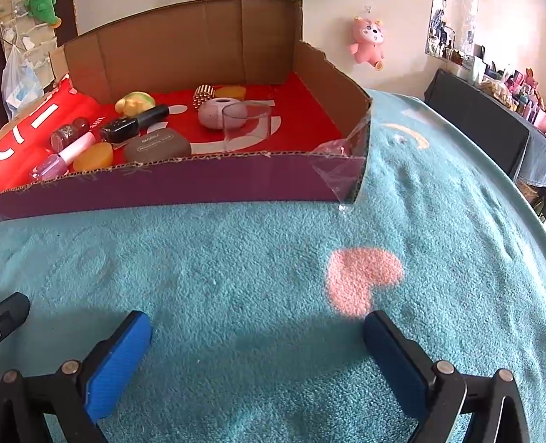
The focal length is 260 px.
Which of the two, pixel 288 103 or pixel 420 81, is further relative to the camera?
pixel 420 81

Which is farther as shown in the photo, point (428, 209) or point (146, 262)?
point (428, 209)

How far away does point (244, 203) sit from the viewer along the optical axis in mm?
158

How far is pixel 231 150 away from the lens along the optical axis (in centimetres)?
19.9

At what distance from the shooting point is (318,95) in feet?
0.681

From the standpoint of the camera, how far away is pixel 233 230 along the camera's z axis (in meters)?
0.144

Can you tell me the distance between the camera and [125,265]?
0.402 feet

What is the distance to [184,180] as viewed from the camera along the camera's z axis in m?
0.133

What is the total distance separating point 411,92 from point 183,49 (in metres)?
1.226

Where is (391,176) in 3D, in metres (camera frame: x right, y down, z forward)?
(0.097, -0.038, 0.191)

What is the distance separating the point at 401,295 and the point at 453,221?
0.299 ft

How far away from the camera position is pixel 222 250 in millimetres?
133

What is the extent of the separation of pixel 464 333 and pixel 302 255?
0.103 meters

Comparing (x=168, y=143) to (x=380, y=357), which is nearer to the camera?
(x=380, y=357)

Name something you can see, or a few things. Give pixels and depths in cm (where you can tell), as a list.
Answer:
- black bottle [134,124]: 20.3 cm
- cluttered shelf [504,90]
- clear glass [246,124]

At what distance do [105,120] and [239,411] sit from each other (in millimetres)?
345

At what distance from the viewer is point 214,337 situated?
10.0 cm

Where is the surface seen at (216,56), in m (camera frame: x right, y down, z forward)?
(-0.074, -0.229, 0.293)
